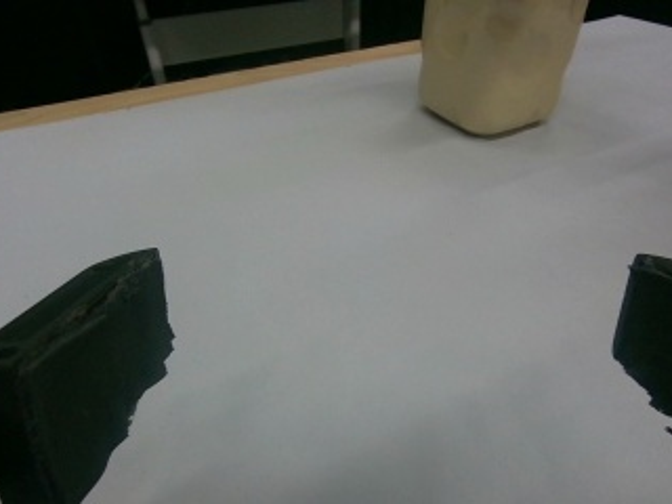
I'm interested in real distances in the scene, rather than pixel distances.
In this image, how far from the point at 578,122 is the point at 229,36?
1561mm

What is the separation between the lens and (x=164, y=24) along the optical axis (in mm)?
1504

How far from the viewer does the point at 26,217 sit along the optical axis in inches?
10.00

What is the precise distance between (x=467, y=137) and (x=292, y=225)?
153mm

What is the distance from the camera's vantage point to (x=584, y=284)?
8.07 inches

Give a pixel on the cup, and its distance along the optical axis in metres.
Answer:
(498, 64), 0.277 metres

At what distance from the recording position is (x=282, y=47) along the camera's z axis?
174.5cm

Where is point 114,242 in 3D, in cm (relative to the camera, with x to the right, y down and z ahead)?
(-11.3, -0.5, 23.5)

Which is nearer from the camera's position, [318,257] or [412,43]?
[318,257]

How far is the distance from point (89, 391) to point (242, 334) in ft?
0.405

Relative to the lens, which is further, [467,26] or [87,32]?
[87,32]

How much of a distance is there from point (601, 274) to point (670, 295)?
0.508 ft

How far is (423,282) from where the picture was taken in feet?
0.684

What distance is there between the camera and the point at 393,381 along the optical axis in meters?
0.169

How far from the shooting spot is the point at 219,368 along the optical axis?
175mm

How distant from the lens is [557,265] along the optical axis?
215 mm

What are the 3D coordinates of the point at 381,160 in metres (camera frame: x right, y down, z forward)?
(0.029, -0.059, 0.295)

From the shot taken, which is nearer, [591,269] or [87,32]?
[591,269]
